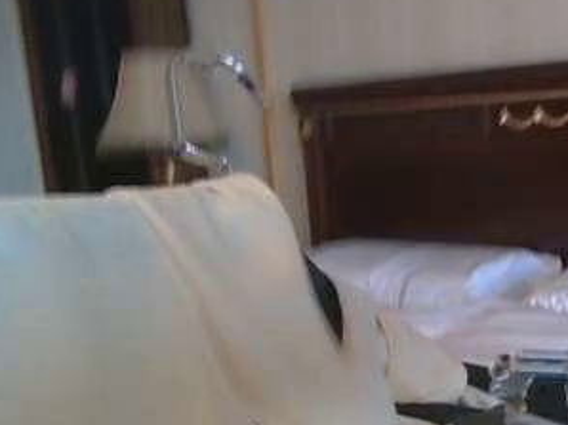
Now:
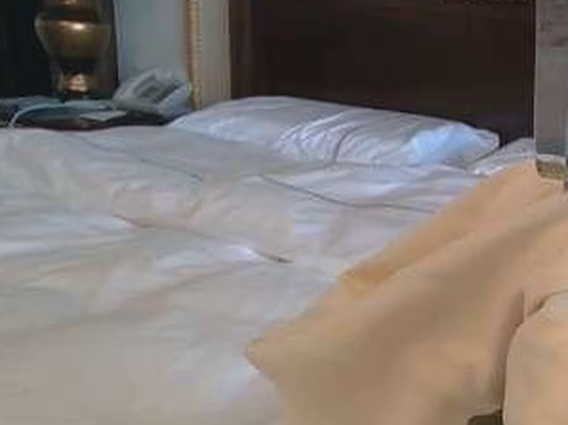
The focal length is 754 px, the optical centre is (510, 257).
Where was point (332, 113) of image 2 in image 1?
[400, 252]
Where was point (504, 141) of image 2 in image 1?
[566, 264]
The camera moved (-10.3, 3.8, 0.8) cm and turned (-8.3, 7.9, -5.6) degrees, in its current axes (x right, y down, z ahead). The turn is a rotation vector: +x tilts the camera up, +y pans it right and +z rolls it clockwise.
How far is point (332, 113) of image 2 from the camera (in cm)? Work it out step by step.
In image 1: (400, 252)
Lens distortion: small
Without the rotation = (400, 252) rotated by (8.3, -7.9, 5.6) degrees = (295, 124)
Disparity in x = 295 - 332 = -37 px
Pixels from centre = 295 - 510 = -215 px
Depth = (focal length * move right - pixels from centre * move ahead) / disparity = (754 * (-10.3) - (-215) * 0.8) / (-37) = (-7766.2 - (-172)) / (-37) = -7594.2 / (-37) = 205.2 cm
